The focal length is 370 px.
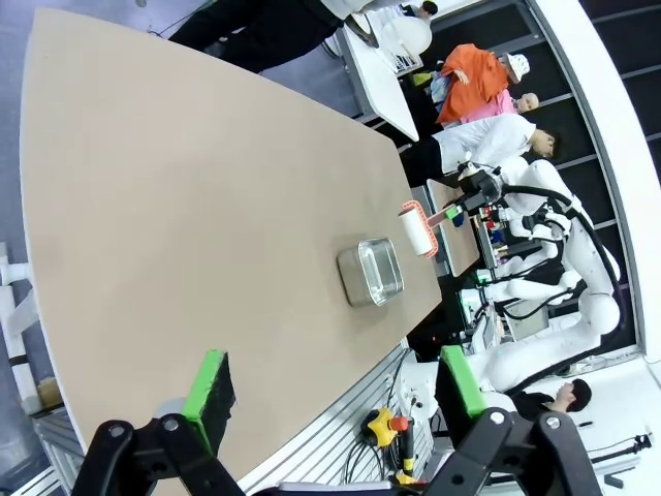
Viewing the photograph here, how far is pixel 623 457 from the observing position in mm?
579

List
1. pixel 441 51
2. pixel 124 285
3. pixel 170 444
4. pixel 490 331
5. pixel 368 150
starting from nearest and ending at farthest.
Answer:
pixel 170 444 → pixel 124 285 → pixel 368 150 → pixel 490 331 → pixel 441 51

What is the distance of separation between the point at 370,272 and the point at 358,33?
1.162m

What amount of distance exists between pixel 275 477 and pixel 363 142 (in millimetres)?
861

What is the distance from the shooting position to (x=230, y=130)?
54.2 cm

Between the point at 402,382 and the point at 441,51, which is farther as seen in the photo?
the point at 441,51

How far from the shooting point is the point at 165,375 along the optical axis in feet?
1.135

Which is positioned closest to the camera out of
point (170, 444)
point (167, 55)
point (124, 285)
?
point (170, 444)

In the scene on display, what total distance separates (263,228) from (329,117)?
0.454 meters

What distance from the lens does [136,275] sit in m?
0.351

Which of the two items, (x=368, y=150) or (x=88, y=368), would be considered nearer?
(x=88, y=368)

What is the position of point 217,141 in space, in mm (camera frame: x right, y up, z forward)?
(-160, 163, 510)

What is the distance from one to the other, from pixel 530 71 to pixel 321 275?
14.094 ft

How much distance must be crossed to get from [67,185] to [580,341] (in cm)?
110.6

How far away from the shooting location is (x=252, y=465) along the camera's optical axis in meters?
0.398

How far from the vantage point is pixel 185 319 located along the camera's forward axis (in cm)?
38.8

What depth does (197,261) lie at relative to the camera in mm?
426

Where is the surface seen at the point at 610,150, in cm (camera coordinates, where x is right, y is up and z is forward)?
(308.0, 112.8, 316.3)

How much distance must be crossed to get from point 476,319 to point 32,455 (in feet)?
7.465

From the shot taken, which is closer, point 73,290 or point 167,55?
point 73,290

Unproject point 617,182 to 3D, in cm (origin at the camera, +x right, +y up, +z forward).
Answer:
(315.2, 78.0, 319.1)

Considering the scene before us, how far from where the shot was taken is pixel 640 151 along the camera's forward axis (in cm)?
297.4

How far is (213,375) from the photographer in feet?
0.406
